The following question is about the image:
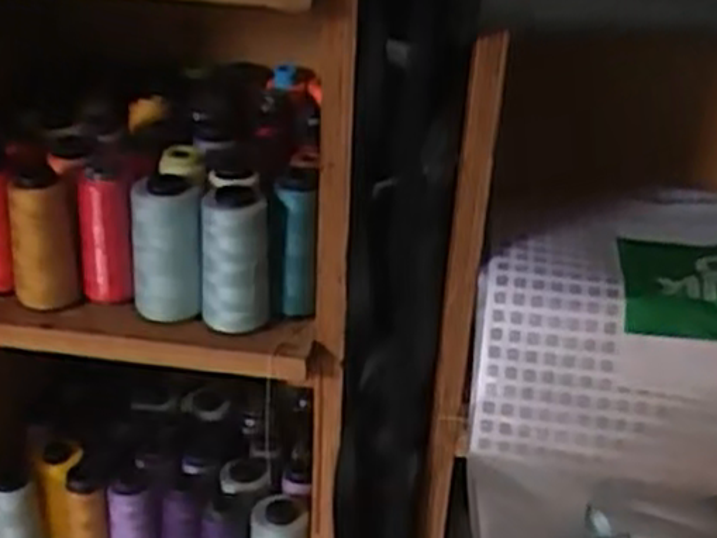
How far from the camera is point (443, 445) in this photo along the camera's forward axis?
811 mm

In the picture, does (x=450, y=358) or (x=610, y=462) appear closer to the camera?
(x=610, y=462)

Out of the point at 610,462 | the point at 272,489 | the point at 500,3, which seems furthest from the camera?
the point at 272,489

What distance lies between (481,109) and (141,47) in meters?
0.301

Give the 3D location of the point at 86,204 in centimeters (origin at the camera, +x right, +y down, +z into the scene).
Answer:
(-20.1, -4.8, 74.3)

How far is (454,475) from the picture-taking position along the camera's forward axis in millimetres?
830

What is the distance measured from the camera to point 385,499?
2.819ft

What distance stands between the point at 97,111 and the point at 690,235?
0.471 metres

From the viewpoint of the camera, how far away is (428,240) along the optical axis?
742 mm

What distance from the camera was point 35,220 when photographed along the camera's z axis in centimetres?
74.8

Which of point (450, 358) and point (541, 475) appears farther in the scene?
point (450, 358)

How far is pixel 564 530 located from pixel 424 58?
0.341 meters

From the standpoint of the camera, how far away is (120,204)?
2.471 ft

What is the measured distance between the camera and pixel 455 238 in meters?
0.722

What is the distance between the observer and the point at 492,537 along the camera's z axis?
0.736m

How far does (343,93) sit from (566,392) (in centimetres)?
25.7

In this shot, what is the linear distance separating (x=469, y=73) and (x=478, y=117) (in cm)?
3.6

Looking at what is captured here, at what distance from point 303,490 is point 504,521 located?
0.256 metres

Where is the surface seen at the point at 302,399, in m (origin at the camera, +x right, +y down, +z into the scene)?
(-0.059, 0.136, 1.048)

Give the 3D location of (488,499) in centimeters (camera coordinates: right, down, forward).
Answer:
(9.3, 16.5, 72.4)

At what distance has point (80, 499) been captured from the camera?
923 millimetres

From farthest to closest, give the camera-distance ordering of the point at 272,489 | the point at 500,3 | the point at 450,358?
the point at 272,489 → the point at 450,358 → the point at 500,3

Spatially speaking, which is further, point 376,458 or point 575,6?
point 376,458
